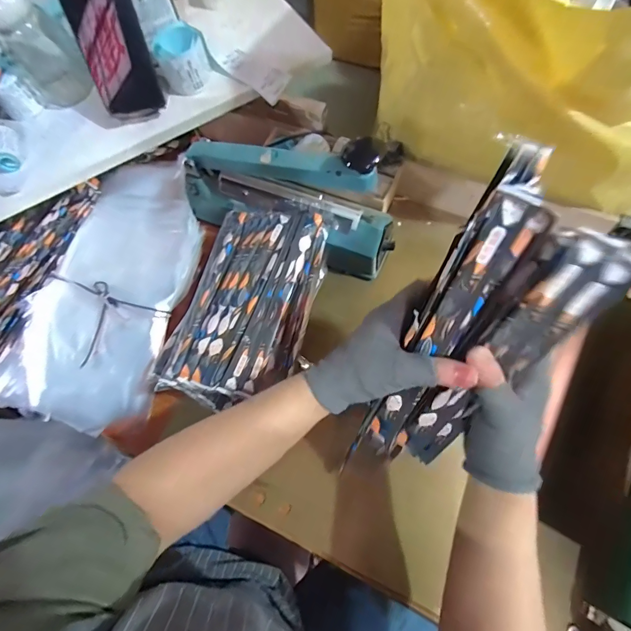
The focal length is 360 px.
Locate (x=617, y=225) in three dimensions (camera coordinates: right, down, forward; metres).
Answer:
(0.382, -0.115, 0.455)

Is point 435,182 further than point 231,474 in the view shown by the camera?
Yes

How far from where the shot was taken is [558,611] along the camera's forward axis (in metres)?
0.383

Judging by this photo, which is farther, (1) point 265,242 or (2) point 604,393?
(2) point 604,393

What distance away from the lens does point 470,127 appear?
0.425m

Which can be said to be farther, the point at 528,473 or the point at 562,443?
the point at 562,443

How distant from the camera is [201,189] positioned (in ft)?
1.692

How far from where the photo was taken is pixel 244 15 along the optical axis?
548 mm

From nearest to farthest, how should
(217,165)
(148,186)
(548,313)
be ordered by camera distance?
(548,313) < (217,165) < (148,186)

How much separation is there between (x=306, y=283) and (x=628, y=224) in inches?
16.03

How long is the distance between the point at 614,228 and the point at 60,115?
769mm

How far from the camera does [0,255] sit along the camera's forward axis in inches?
20.39

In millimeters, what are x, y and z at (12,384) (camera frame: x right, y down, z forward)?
(-418, 95, 495)

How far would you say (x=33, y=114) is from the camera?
514 millimetres

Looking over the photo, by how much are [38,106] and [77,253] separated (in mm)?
209

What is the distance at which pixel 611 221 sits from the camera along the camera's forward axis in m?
0.456

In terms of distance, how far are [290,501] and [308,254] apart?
300 millimetres

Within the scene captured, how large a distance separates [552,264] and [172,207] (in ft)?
1.649

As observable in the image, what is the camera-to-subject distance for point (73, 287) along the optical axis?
0.513 metres

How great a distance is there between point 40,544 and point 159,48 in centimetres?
56.3

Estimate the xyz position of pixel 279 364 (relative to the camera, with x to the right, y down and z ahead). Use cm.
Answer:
(-4.2, 5.8, 42.7)

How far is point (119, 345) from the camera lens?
500 mm

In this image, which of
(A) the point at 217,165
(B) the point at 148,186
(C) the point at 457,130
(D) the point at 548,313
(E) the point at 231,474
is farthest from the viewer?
(B) the point at 148,186
